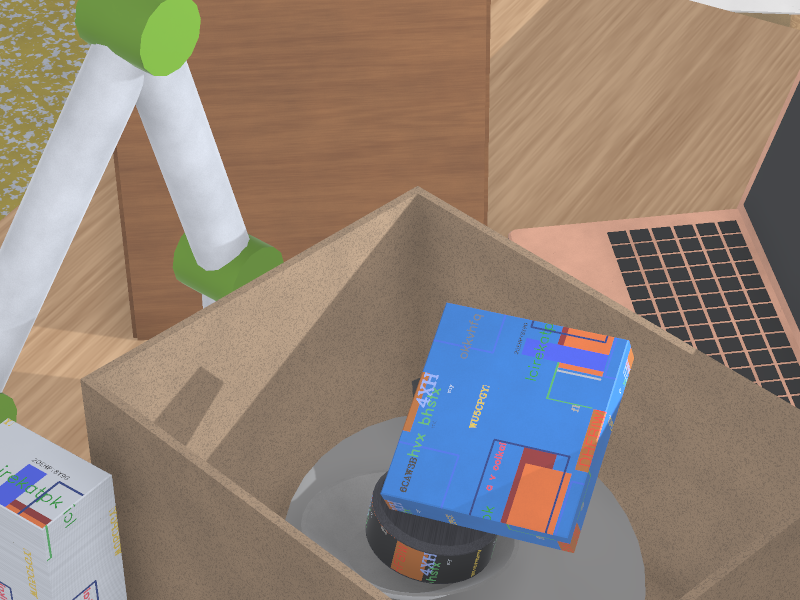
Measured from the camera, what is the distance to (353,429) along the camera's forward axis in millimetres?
1676

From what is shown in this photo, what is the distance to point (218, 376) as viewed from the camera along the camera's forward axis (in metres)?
1.53

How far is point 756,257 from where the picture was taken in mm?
1882

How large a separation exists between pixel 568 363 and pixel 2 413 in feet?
1.45

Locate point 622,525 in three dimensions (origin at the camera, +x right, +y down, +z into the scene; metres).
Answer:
(0.150, 0.152, 1.538)

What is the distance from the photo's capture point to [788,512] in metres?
1.46

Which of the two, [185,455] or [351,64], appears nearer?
[185,455]

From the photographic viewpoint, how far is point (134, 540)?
1495 mm

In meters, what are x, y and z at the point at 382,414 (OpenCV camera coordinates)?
(-0.013, 0.085, 1.694)

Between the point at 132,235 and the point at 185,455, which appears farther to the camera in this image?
the point at 132,235

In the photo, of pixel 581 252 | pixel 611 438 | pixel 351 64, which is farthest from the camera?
pixel 581 252

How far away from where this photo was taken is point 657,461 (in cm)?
153.6

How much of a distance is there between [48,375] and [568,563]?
19.20 inches

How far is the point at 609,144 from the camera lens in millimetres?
2036

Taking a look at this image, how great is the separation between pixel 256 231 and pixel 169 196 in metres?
0.07

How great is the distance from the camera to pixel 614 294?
6.054 ft

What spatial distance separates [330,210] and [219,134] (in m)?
0.11

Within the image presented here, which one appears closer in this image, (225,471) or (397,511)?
(397,511)

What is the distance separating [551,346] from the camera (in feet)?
4.74

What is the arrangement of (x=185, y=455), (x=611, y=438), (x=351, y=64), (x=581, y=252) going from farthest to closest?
(x=581, y=252) → (x=351, y=64) → (x=611, y=438) → (x=185, y=455)

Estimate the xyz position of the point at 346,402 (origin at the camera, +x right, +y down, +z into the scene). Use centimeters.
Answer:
(-3.9, 7.4, 165.4)

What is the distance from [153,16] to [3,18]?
88.73 inches

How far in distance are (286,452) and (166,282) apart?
228mm
